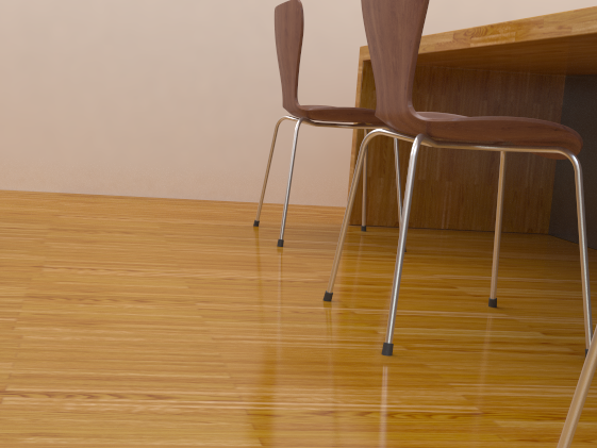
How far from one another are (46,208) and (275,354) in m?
1.82

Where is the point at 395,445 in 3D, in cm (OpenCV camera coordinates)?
(12, 27, 115)

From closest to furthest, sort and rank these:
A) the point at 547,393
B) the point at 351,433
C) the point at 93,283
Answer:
the point at 351,433
the point at 547,393
the point at 93,283

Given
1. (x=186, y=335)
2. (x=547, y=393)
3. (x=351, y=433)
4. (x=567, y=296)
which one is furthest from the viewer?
(x=567, y=296)

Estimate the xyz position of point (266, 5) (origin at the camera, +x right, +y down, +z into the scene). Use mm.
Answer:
(-125, -850, 3678)

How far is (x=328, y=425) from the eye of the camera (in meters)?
1.20

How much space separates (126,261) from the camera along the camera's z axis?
2239 mm

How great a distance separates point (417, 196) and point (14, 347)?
208 cm

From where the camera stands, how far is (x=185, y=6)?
3613 millimetres

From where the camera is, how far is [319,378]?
140 cm

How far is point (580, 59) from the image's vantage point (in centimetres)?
246

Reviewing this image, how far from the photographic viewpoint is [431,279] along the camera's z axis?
232cm

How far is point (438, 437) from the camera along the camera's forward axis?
1.19 meters

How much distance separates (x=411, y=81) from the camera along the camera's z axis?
1.63 meters

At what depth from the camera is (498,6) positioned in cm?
387

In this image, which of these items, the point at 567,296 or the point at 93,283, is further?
the point at 567,296

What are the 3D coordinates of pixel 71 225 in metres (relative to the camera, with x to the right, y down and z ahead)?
(-0.67, 0.00, 2.77)

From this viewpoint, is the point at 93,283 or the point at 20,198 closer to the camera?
the point at 93,283

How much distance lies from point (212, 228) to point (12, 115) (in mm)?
1105

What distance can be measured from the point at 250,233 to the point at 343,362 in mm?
1404

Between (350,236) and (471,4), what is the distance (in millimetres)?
1374

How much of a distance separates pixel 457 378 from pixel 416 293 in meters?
0.67

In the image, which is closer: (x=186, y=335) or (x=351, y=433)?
(x=351, y=433)
